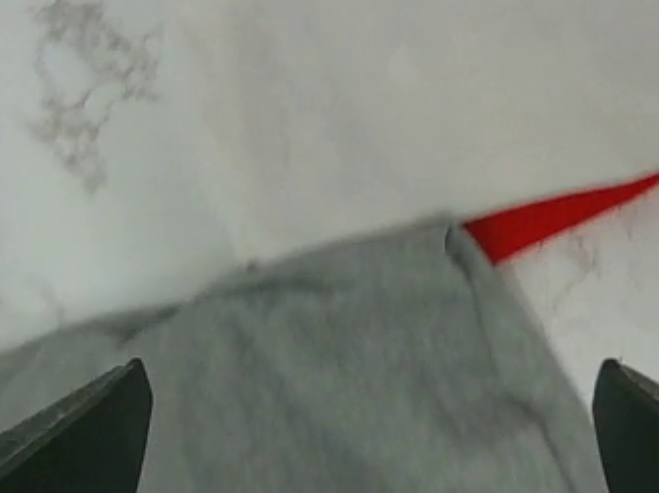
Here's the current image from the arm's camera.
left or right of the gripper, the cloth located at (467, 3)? The answer is right.
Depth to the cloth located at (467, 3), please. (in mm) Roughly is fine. Somewhere near 292 millimetres.
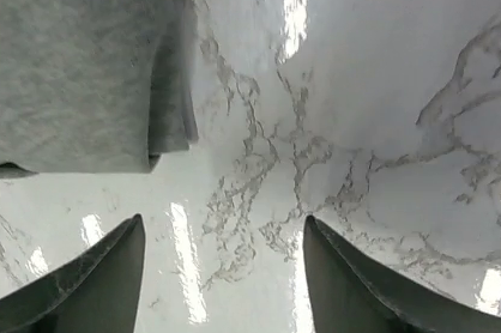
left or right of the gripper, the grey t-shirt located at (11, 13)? The answer is left.
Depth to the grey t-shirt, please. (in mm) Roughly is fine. Somewhere near 131 millimetres.
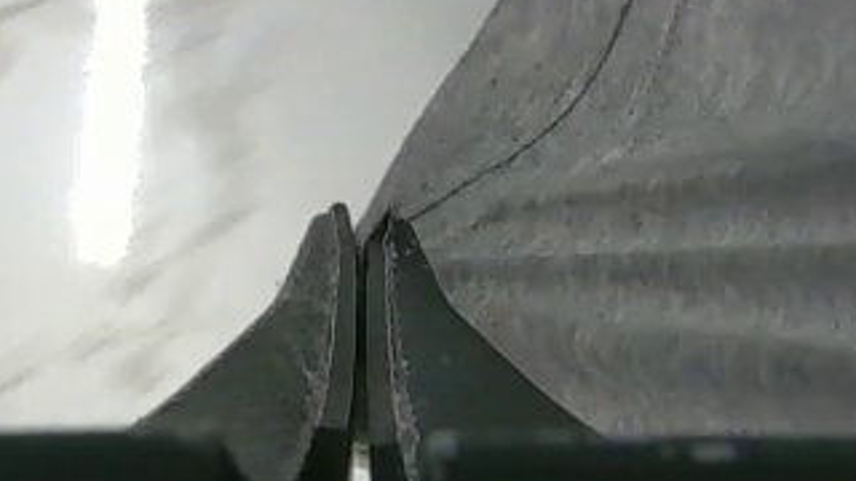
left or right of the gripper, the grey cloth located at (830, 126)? The answer is right.
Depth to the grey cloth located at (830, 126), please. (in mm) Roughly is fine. Somewhere near 261 millimetres.
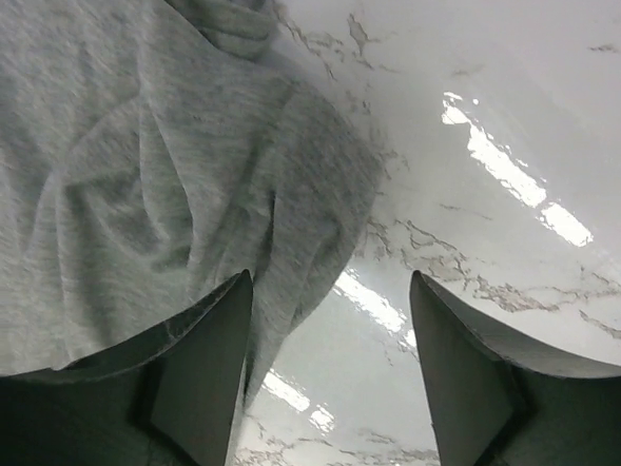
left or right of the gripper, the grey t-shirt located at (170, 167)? The answer is left.
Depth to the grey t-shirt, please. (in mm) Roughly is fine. Somewhere near 162 millimetres.
